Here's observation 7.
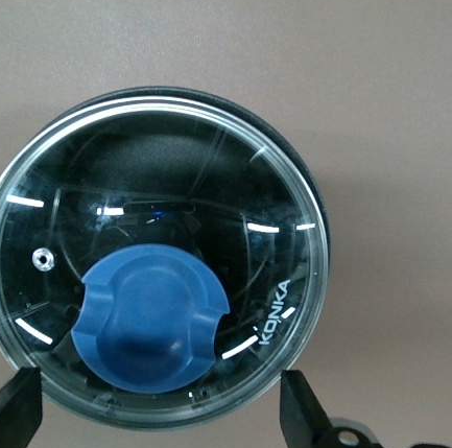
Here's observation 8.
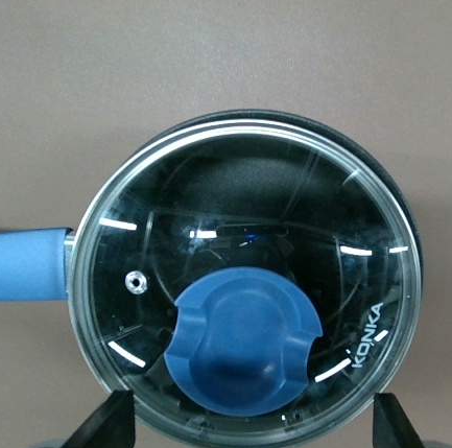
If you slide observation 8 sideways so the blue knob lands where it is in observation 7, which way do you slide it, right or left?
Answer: left
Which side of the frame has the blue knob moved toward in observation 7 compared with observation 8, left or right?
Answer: left
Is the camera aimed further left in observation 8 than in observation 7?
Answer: yes
